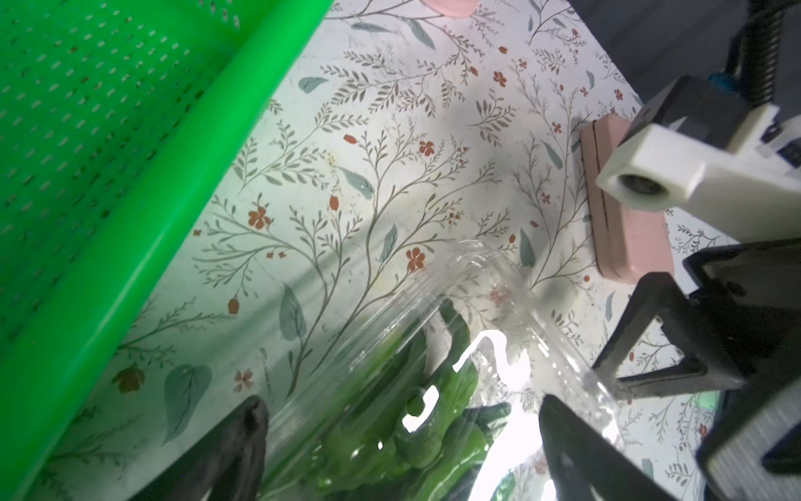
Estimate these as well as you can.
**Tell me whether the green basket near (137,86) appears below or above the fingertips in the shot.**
above

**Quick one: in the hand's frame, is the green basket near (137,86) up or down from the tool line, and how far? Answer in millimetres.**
up by 94

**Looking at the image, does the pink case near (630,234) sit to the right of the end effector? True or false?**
true

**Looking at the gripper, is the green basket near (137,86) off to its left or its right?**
left

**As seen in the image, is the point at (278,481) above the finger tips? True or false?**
false

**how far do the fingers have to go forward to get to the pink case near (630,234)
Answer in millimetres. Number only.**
169

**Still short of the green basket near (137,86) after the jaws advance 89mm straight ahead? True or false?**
true

